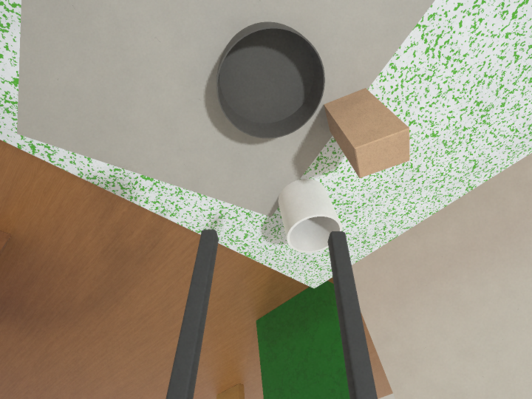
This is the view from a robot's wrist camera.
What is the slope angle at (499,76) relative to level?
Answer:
approx. 0 deg
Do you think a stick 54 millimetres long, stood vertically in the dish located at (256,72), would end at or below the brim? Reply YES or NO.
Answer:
NO
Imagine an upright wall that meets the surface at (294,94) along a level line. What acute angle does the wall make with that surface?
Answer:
approx. 90 deg
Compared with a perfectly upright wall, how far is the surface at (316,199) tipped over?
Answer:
approx. 0 deg
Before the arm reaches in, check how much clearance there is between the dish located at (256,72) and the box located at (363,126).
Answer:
approx. 20 millimetres
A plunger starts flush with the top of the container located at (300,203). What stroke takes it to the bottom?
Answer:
approx. 62 millimetres
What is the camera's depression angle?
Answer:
approx. 49 deg
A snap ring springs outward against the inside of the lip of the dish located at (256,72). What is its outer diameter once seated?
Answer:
approx. 89 millimetres
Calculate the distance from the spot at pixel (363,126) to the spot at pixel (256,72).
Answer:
approx. 106 millimetres
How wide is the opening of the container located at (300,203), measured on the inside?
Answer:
approx. 58 millimetres
